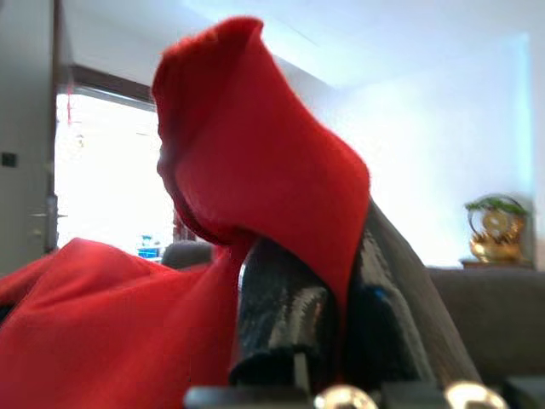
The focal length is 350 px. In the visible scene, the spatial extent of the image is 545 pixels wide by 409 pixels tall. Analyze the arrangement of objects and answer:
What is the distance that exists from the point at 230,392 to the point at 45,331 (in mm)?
77

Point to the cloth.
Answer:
[255,162]

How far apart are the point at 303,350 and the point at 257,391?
0.02 meters

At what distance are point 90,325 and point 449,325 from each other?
0.10m

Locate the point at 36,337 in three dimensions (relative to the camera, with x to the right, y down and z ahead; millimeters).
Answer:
(-71, 42, 103)

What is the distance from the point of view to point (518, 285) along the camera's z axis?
0.82 metres

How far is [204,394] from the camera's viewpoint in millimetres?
58

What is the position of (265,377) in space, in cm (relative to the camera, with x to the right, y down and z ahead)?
(-0.1, 3.6, 6.9)

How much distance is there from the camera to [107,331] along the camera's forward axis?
0.328 feet

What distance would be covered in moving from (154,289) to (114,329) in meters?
0.01

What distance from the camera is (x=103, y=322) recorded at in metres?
0.10

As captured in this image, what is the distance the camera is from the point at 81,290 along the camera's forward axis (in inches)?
4.75

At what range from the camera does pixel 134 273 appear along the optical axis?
128 mm

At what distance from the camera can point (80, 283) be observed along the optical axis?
0.12 m

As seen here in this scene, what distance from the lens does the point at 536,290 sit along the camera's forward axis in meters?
0.81
